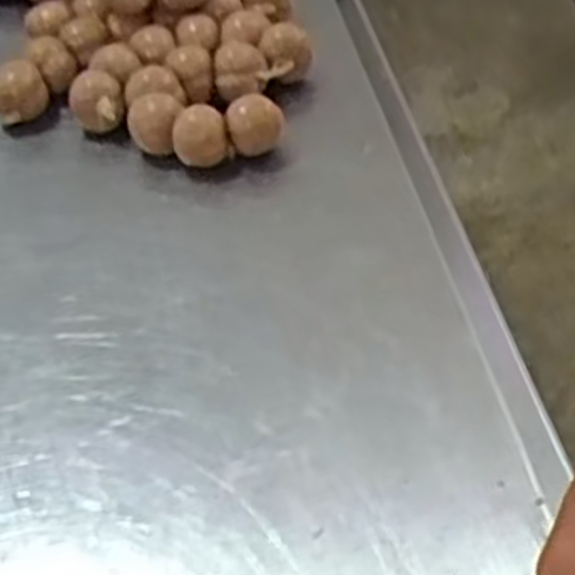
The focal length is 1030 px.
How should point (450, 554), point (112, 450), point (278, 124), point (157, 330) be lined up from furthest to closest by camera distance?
point (278, 124) → point (157, 330) → point (112, 450) → point (450, 554)

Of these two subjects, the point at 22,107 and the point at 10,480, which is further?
the point at 22,107

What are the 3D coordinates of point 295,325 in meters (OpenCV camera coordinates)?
(0.004, 0.019, 0.527)

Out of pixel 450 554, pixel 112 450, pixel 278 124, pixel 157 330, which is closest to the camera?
pixel 450 554

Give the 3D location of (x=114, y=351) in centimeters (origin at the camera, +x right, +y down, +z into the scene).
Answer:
(-8.8, 3.3, 52.6)

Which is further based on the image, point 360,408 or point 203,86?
point 203,86

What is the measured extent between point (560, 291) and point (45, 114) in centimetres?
113.6

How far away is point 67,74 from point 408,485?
37.4 centimetres

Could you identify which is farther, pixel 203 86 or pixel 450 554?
pixel 203 86

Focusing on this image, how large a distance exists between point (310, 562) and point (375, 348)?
123 millimetres

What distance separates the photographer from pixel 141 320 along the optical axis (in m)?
0.54

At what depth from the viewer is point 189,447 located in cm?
48.2

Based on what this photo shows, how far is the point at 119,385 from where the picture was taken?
20.11 inches

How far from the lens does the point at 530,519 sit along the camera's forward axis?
446mm

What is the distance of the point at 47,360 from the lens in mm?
525

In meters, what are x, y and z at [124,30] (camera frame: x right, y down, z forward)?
(-0.109, -0.172, 0.692)

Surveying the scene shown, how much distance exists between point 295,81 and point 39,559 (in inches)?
14.08

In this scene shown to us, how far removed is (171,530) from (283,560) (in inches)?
2.04

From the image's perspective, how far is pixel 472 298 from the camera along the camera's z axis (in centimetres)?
54.0

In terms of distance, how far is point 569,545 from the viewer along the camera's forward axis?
1.017ft

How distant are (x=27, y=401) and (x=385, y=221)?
0.715ft

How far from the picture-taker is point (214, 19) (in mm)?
692

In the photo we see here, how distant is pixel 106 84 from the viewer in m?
0.64
